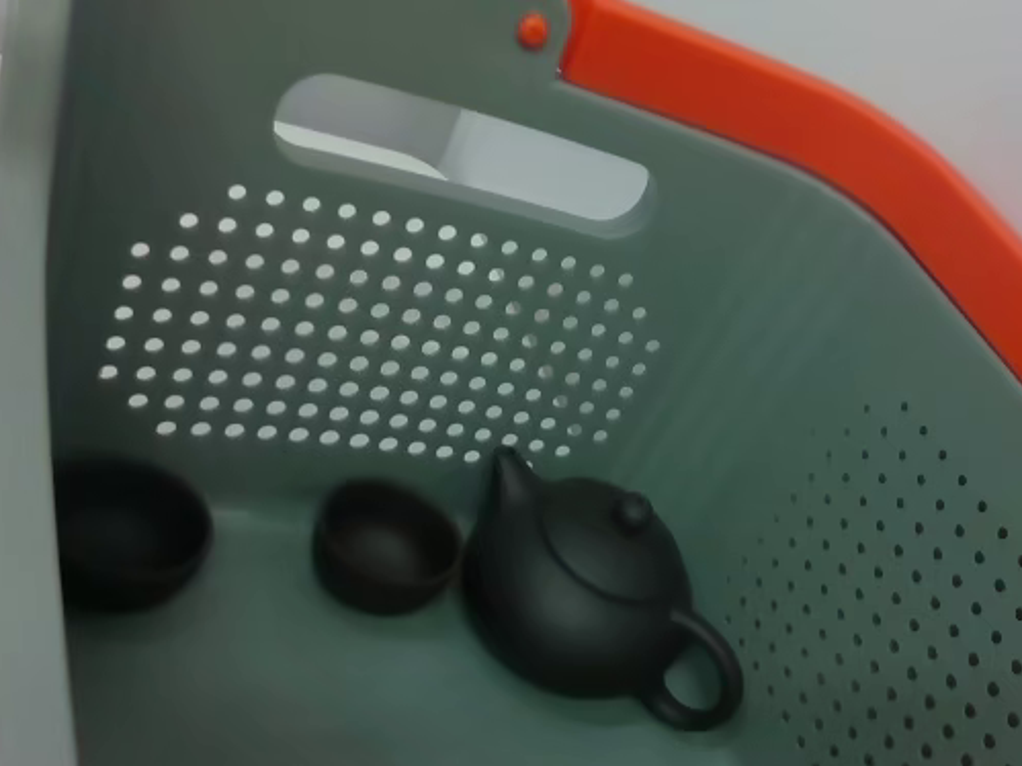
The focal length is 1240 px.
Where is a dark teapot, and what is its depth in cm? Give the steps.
Position in the image: (574, 572)
Opposite edges: (468, 547), (721, 637)
Apparent size = sqrt((721 - 468)**2 + (637 - 547)**2) = 269 px
True size ~ 9.0 cm
Distance from the camera = focal length * true size / apparent size = 1240 * 9.0 / 269 = 41.5 cm
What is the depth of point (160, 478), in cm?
37.5
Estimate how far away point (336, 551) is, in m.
0.385
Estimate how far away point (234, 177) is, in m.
0.324
